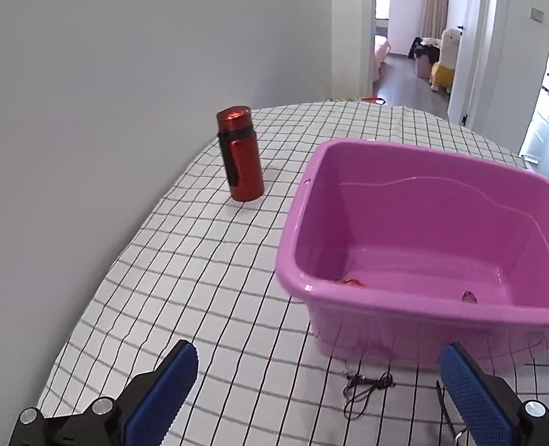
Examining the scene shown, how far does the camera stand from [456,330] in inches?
8.71

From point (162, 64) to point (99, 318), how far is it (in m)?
0.513

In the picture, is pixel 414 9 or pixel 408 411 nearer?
pixel 408 411

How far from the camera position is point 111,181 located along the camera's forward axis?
52.3 cm

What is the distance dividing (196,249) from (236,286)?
0.392ft

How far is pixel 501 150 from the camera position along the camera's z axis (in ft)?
2.328

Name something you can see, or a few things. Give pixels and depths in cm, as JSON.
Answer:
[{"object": "red flask", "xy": [240, 155], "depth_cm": 55.1}, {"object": "pink plastic tub", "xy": [443, 244], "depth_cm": 43.0}, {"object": "checked tablecloth", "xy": [221, 303], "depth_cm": 44.2}]

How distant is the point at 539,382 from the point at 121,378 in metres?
0.609

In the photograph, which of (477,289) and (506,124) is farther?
(506,124)

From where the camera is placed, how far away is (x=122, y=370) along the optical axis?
14.65 inches

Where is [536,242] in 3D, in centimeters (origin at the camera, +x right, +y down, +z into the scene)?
(37.9, 1.7, 32.4)

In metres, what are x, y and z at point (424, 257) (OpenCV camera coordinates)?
(0.243, 0.053, 0.449)

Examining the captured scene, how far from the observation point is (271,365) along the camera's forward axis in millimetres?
361

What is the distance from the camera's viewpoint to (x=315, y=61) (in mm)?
1560

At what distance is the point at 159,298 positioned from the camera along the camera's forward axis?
0.463m

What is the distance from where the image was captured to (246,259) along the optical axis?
1.639ft

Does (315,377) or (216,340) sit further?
(216,340)

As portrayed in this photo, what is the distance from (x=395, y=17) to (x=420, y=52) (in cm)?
148.6
